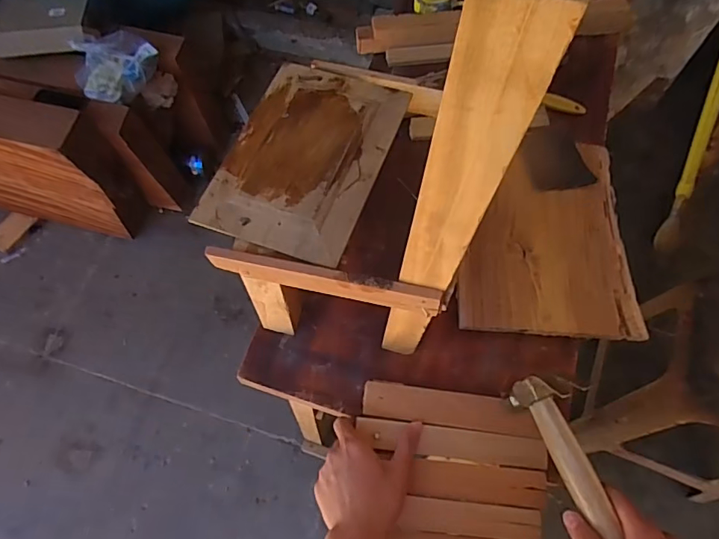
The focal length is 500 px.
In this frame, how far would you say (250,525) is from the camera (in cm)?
129.9

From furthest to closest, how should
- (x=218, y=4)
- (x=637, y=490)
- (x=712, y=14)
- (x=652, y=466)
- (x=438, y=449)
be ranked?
(x=218, y=4) > (x=637, y=490) > (x=652, y=466) > (x=712, y=14) > (x=438, y=449)

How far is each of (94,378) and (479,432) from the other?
1.274 m

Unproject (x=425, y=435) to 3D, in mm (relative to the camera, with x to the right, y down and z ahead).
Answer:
(74, 188, 570)

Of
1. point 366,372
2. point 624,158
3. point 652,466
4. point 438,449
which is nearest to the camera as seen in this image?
point 438,449

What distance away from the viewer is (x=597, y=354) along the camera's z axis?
1.169 metres

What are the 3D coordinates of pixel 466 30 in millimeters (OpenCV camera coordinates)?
(40, -90, 192)

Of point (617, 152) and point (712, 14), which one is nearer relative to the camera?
point (712, 14)

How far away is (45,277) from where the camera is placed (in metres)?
1.584

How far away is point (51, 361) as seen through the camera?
4.830 feet

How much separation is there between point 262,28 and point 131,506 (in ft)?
5.769

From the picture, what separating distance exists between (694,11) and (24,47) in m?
1.743

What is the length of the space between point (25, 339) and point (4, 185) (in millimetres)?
480

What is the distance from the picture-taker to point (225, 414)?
4.600 ft

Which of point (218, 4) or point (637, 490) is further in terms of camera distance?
point (218, 4)

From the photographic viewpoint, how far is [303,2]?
6.733ft

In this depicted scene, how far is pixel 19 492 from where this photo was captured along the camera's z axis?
4.354 ft

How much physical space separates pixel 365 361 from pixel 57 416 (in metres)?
1.196

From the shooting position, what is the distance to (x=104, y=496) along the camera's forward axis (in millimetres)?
1338

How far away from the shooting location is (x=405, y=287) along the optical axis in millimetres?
424

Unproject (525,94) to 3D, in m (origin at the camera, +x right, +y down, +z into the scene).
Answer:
(0.068, -0.072, 0.211)

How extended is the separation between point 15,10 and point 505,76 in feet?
6.052

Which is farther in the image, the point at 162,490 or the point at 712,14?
the point at 162,490
